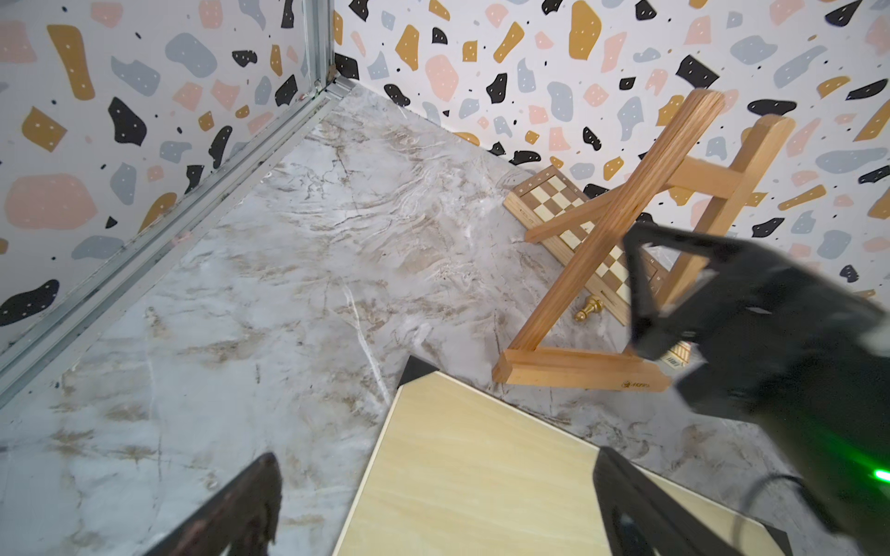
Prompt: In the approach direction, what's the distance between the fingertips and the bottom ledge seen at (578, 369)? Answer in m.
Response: about 0.18 m

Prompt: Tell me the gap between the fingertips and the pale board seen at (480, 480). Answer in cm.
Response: about 23 cm

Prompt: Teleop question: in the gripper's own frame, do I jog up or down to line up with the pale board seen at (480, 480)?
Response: down

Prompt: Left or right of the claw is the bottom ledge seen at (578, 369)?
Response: right

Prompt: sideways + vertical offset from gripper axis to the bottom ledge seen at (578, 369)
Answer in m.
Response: right: 0.14 m; down: 0.12 m

